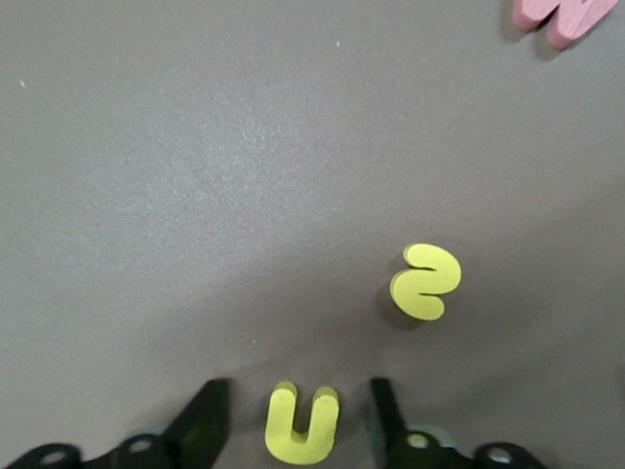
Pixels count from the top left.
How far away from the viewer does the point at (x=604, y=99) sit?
approx. 156 mm
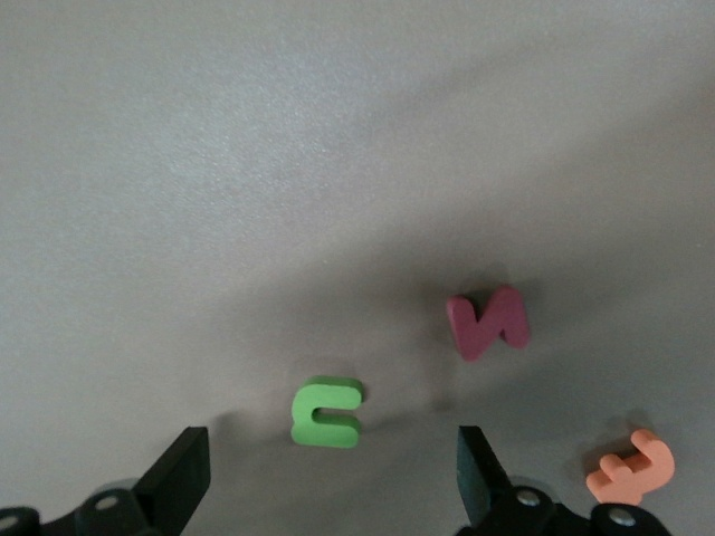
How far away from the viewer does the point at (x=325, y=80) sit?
approx. 145 mm
